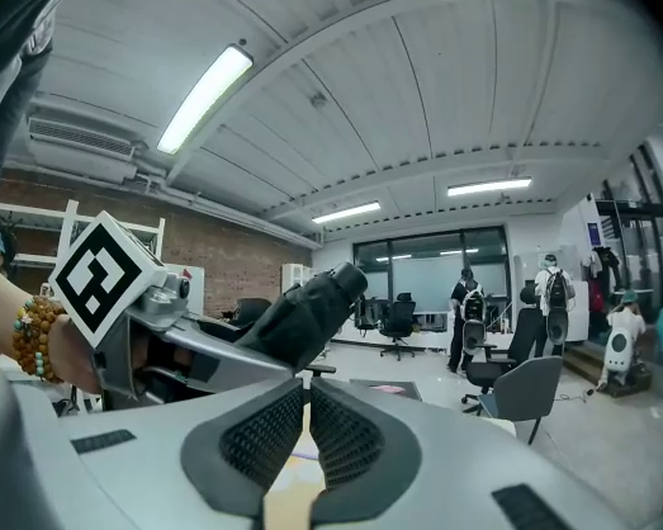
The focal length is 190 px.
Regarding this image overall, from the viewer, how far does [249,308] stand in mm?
1222

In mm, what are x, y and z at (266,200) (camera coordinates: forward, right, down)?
(3440, -1199, -1234)

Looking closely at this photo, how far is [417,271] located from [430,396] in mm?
2926

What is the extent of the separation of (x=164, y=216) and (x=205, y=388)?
3.399 m

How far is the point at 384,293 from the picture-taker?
14.935 ft

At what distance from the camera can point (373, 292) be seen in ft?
15.368

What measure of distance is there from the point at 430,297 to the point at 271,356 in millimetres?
4616

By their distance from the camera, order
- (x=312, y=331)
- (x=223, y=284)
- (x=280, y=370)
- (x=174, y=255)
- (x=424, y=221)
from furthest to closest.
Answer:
1. (x=424, y=221)
2. (x=223, y=284)
3. (x=174, y=255)
4. (x=312, y=331)
5. (x=280, y=370)

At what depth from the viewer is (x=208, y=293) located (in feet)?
9.265

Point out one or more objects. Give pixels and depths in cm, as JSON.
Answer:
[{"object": "brick wall", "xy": [221, 266], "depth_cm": 309.3}]

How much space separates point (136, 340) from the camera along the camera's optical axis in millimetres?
83

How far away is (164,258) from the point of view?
2.240 m

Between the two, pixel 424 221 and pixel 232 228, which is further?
pixel 424 221

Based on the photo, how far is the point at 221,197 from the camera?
310.6 centimetres

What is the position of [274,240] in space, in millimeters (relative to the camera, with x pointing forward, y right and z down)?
(4315, -1312, -589)

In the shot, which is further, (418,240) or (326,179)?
(418,240)

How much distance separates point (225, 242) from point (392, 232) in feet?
11.908

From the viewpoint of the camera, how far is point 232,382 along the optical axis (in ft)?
0.359
